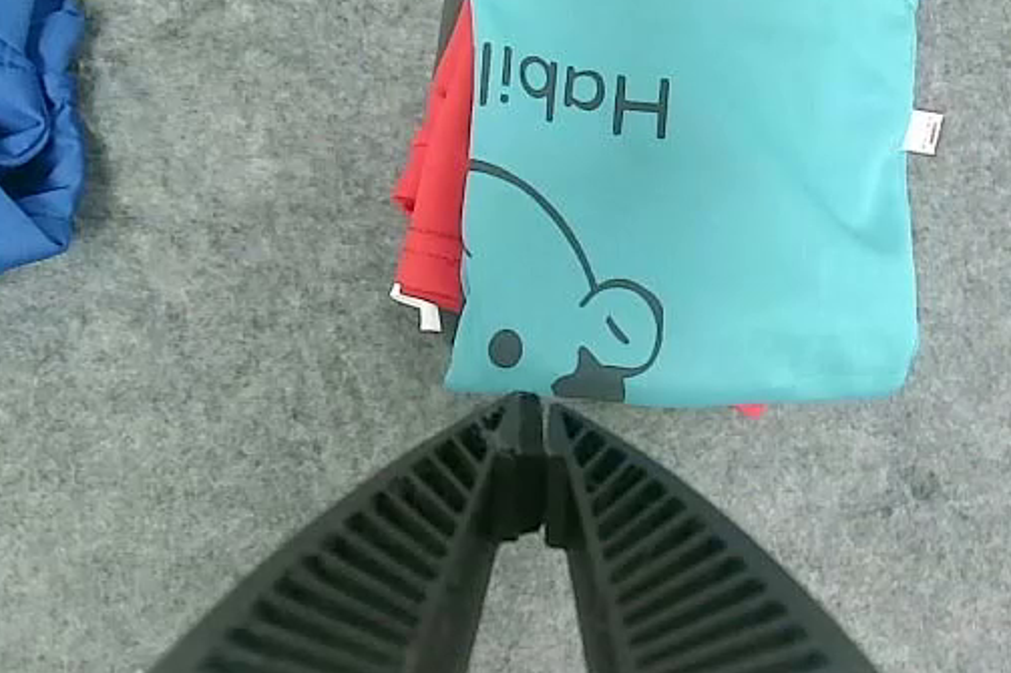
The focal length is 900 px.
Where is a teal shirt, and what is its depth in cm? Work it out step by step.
Location: (706, 175)
Endpoints: (474, 111), (901, 139)
Size in pixels = √((901 - 474)² + (139 - 111)²) = 428 px
Physical size ≈ 13.6 cm
Distance = focal length × physical size / size in pixels = 900 × 13.6 / 428 = 28.6 cm
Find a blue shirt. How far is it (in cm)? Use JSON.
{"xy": [1, 135], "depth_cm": 26.7}
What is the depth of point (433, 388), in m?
0.313
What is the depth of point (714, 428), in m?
0.339
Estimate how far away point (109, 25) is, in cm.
30.3
